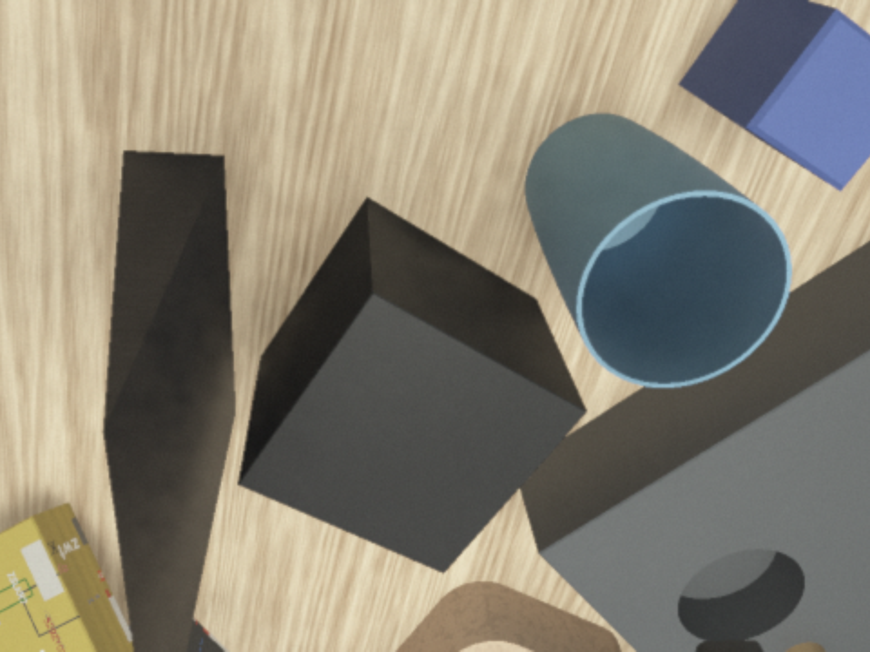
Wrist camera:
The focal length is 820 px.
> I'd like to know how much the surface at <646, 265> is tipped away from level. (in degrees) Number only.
87
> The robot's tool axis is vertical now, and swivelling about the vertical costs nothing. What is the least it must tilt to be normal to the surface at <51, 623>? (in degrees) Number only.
32
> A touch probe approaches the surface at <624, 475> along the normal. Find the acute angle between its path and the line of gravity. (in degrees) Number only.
90
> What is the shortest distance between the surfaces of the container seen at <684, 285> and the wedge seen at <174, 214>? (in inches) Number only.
3.1
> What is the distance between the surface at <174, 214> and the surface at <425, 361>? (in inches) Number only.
2.5
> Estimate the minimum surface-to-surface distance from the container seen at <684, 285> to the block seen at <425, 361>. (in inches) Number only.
0.6
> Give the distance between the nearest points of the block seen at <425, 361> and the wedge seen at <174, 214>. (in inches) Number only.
0.3
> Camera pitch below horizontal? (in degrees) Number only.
61
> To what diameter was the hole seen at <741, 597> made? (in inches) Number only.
1.6
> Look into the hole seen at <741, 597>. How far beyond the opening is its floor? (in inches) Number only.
0.7
